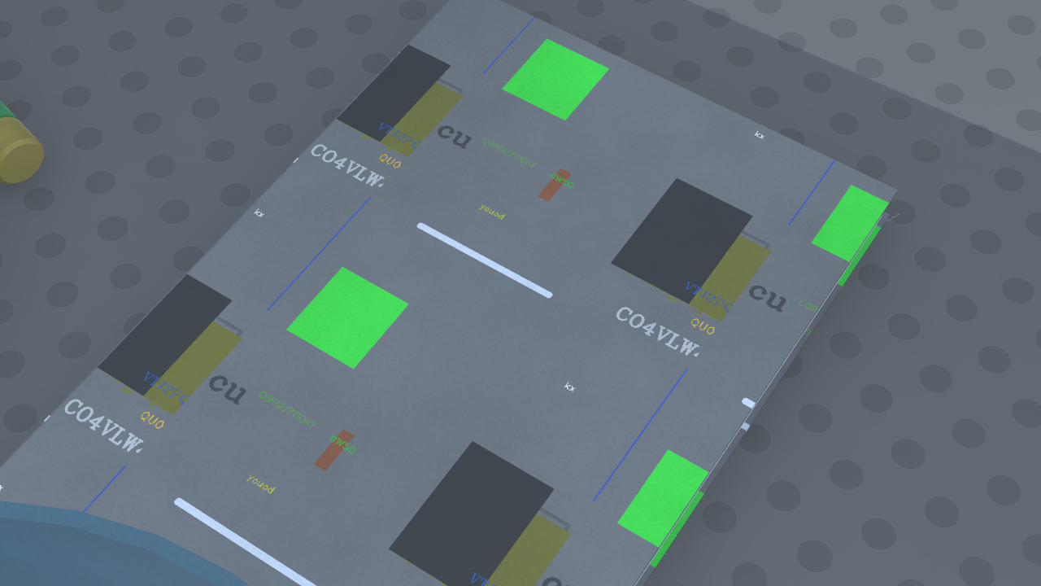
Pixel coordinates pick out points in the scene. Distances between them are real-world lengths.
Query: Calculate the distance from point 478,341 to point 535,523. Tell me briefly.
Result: Approximately 5.1 centimetres.
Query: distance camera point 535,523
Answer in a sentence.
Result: It's about 35.7 centimetres away.
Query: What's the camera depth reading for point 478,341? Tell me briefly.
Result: Roughly 38.5 centimetres.
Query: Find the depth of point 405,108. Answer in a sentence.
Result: It's about 42.8 centimetres away.
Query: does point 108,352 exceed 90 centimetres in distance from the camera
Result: no
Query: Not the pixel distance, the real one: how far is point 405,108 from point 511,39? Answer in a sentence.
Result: I get 3.9 centimetres.
